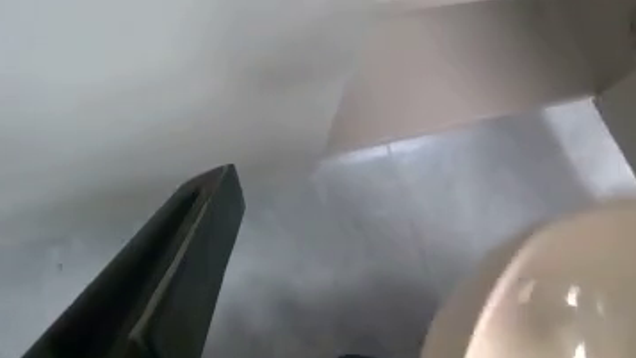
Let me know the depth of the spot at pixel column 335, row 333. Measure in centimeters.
It's about 69.7cm away.
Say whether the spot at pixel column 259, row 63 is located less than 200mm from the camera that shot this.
No
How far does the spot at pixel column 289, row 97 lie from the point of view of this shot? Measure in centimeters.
Close to 40.6cm.
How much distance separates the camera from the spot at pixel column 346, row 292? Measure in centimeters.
The camera is 70.9cm from the spot at pixel column 346, row 292.
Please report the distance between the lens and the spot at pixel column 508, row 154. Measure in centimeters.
77.0cm or so.
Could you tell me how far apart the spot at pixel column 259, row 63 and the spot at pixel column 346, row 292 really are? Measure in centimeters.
Roughly 42.6cm in a straight line.
